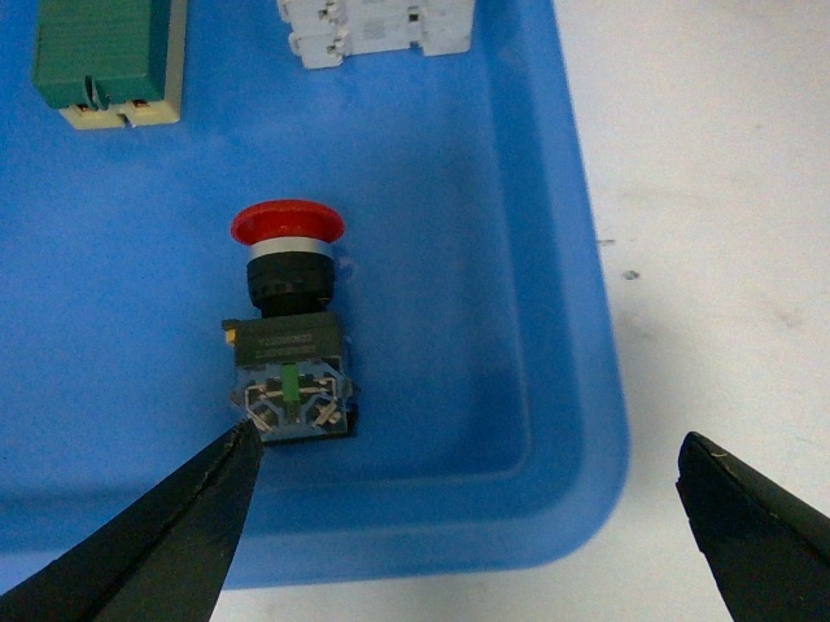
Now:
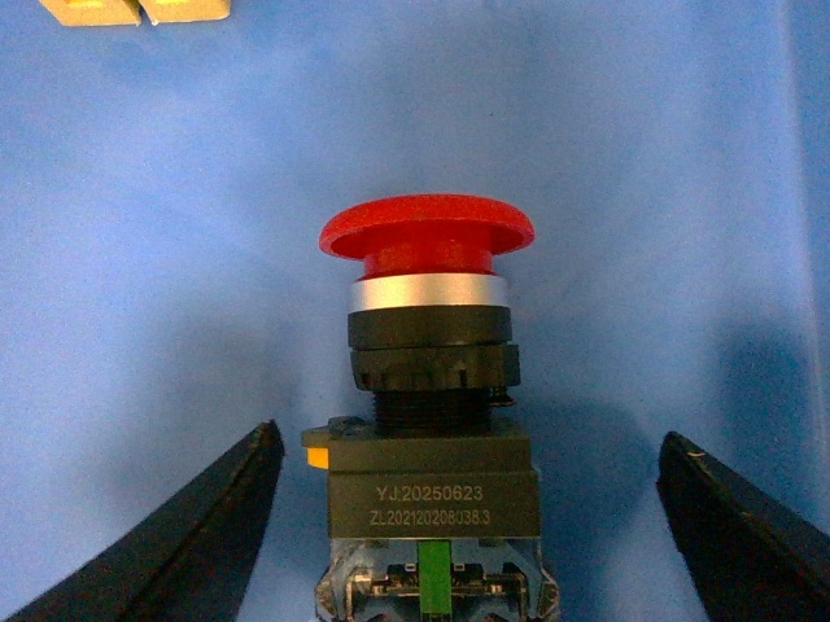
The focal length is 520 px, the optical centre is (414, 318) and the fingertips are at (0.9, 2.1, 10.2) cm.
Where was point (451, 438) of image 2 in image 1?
[296, 315]
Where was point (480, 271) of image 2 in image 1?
[311, 237]
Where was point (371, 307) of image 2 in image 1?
[256, 257]
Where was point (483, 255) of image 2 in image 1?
[314, 229]
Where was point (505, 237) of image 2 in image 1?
[325, 221]
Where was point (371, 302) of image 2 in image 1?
[256, 254]
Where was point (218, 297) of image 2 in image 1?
[174, 274]
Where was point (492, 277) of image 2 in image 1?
[318, 240]
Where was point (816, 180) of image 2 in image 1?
[511, 203]
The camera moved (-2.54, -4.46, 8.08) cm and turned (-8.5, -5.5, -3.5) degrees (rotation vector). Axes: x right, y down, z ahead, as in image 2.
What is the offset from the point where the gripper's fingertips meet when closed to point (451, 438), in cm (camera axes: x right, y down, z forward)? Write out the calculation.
Match in image 1: (296, 315)
Lens distortion: small
Corrected for the turn = (296, 315) rotated by (8.5, 5.5, 3.5) degrees = (349, 232)
Shift in y = 232 - 438 = -206 px
Pixels from centre = 232 - 318 = -86 px
Depth = (focal length * move down - pixels from centre * move ahead) / shift = (520 * (-4.46) - (-86) * 8.08) / (-206) = (-2319.2 - (-694.88)) / (-206) = -1624.32 / (-206) = 7.9 cm
Right of the camera = (x - centre x) * depth / focal length = (451 - 414) * 7.9 / 520 = 0.6 cm
Down from the camera = (y - centre y) * depth / focal length = (438 - 318) * 7.9 / 520 = 1.8 cm
Offset = (right, down, depth) - fingertips = (0.6, 1.8, 7.9) - (0.9, 2.1, 10.2) = (-0.3, -0.3, -2.3) cm
Between the fingers? maybe
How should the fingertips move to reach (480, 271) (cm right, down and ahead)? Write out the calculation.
Match in image 1: (311, 237)
Lens distortion: small
Corrected for the turn = (311, 237) rotated by (8.5, 5.5, 3.5) degrees = (367, 152)
Shift in y = 152 - 271 = -119 px
Pixels from centre = 152 - 318 = -166 px
Depth = (focal length * move down - pixels from centre * move ahead) / shift = (520 * (-4.46) - (-166) * 8.08) / (-119) = (-2319.2 - (-1341.28)) / (-119) = -977.92 / (-119) = 8.2 cm
Right of the camera = (x - centre x) * depth / focal length = (480 - 414) * 8.2 / 520 = 1.0 cm
Down from the camera = (y - centre y) * depth / focal length = (271 - 318) * 8.2 / 520 = -0.7 cm
Offset = (right, down, depth) - fingertips = (1.0, -0.7, 8.2) - (0.9, 2.1, 10.2) = (0.1, -2.8, -2.0) cm
Between the fingers? no
